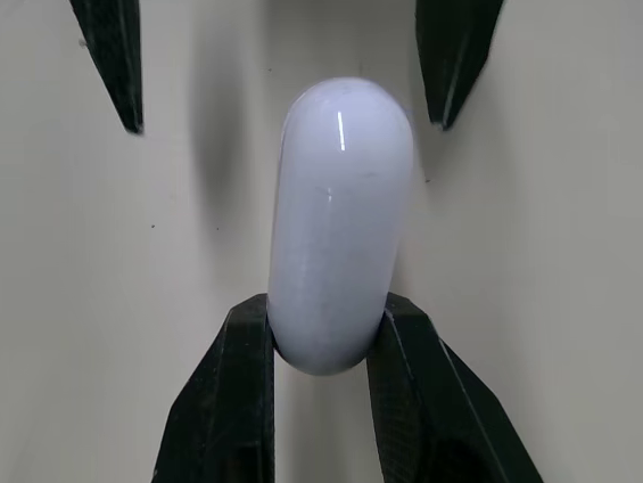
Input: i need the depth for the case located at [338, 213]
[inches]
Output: 2.7 in
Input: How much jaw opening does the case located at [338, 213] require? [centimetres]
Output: 2.1 cm
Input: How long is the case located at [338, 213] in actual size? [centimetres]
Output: 5.0 cm
